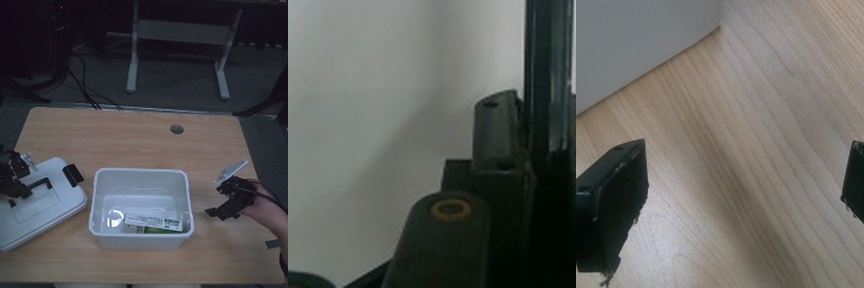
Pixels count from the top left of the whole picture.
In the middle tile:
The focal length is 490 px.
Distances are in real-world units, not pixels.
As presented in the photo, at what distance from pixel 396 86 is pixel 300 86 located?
0.112ft

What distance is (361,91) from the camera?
17.6cm

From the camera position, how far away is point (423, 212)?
0.075 m

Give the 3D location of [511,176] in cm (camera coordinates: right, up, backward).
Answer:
(1.3, -0.5, -7.9)

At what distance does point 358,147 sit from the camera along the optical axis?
17.9 cm

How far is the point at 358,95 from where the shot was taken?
0.578 feet

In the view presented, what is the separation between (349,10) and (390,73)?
2.6cm

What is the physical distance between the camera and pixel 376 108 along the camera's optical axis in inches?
6.94

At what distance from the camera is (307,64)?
17.6cm

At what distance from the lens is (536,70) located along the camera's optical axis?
3.36 inches

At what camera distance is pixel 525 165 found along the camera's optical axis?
0.272 feet

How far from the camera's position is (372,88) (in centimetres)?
17.5

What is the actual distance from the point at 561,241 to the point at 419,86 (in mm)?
100

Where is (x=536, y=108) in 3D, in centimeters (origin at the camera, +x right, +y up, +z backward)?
(1.9, 0.6, -8.6)

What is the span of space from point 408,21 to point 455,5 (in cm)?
1.7

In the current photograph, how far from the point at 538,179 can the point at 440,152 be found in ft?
0.298

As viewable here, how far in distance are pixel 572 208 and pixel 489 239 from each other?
17mm

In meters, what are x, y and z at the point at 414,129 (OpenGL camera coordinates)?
(-0.005, 0.005, -0.176)
